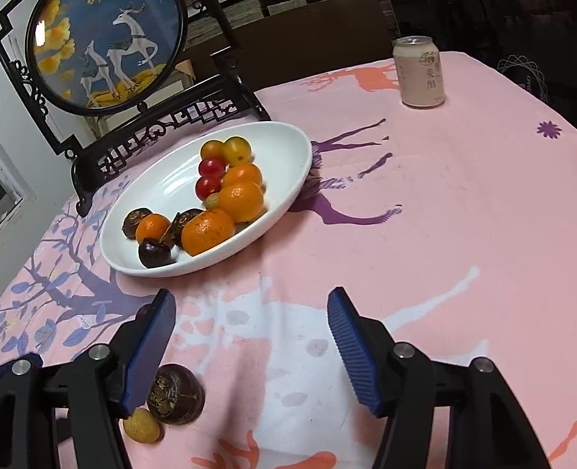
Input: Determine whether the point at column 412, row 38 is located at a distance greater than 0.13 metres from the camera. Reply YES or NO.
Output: YES
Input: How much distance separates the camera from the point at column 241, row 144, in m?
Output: I'd say 0.334 metres.
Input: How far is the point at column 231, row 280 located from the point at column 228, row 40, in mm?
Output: About 413 millimetres, straight-line.
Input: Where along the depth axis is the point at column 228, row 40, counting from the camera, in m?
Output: Somewhere near 0.413 metres.
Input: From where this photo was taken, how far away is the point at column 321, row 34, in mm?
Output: Depth: 918 millimetres.
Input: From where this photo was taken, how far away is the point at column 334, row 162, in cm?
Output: 30.2 centimetres.
